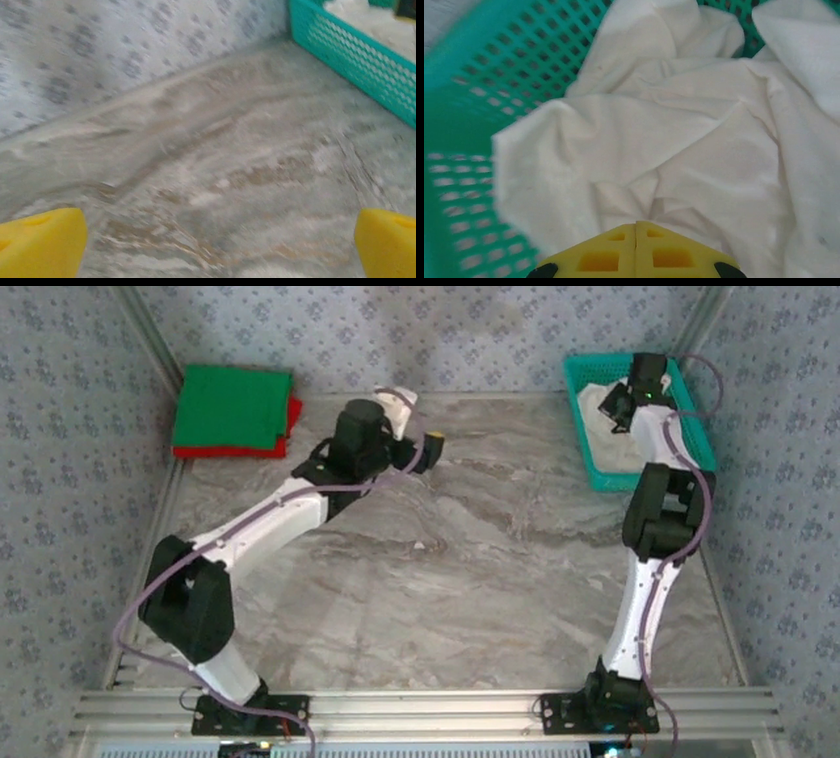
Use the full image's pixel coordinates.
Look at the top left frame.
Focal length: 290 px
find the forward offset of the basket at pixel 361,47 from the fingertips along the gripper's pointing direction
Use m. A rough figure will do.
approximately 0.36 m
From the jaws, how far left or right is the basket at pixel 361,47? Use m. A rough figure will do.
0.21 m right
